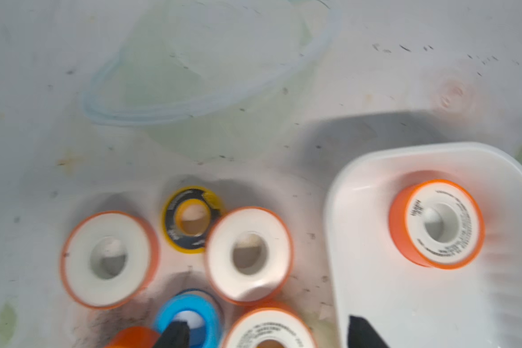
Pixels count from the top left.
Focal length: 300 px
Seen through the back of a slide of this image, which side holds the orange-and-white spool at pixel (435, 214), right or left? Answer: left
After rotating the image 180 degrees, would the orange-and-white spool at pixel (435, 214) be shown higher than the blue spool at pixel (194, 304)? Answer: no
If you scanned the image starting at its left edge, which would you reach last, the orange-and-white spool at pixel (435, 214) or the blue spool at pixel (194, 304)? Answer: the orange-and-white spool
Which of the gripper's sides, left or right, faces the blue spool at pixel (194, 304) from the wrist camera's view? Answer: left
